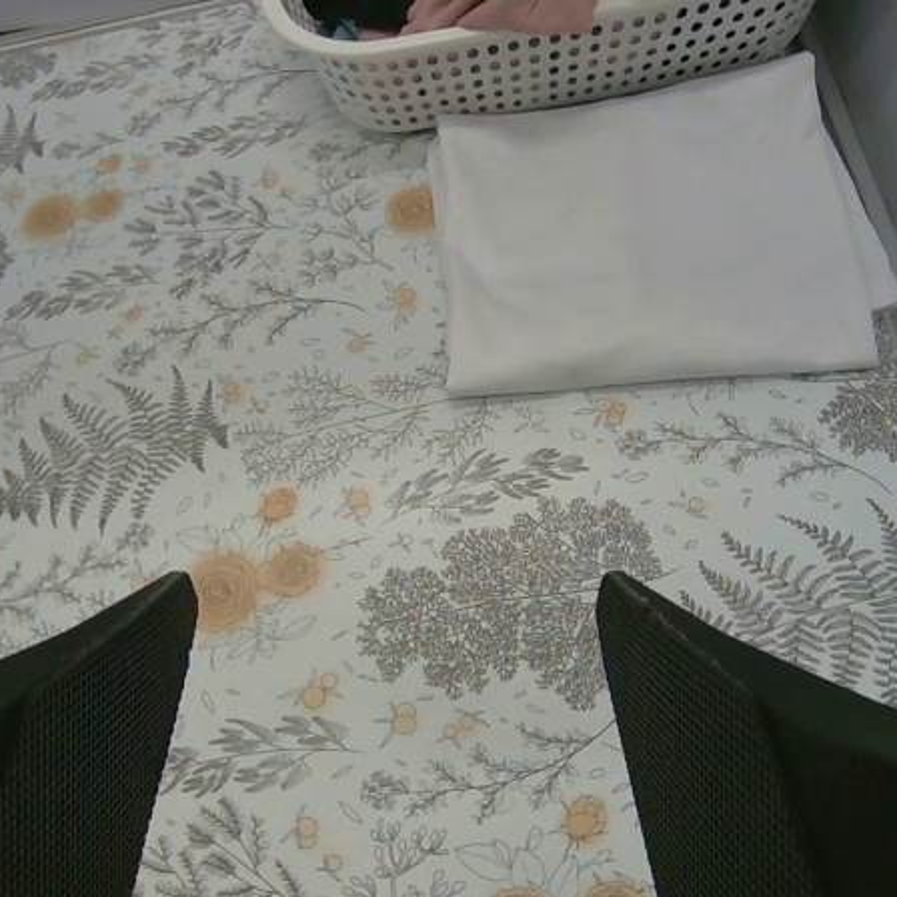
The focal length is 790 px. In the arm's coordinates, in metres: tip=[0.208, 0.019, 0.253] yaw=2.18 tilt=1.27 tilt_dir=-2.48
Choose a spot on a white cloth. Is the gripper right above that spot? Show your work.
White cloth: pixel (669, 235)
Spot straight below the gripper: (489, 728)
Offset right in the image ≈ 0.110 m
Offset up in the image ≈ 0.256 m
Image right, in the arm's axes = (cos(yaw), sin(yaw)) = (cos(2.18), sin(2.18)) = (-0.572, 0.820)
Image up, in the arm's axes = (-sin(yaw), cos(yaw)) = (-0.820, -0.572)
Move = offset right · image right + offset up · image up = 0.110 · (-0.572, 0.820) + 0.256 · (-0.820, -0.572) = (-0.273, -0.056) m
Target = tip + move = (0.208, 0.019) + (-0.273, -0.056) = (-0.065, -0.037) m
Distance to move = √((-0.273)² + (-0.056)²) = 0.279 m
Lined up (within 0.02 m)? 0.279 ≥ 0.02, so no
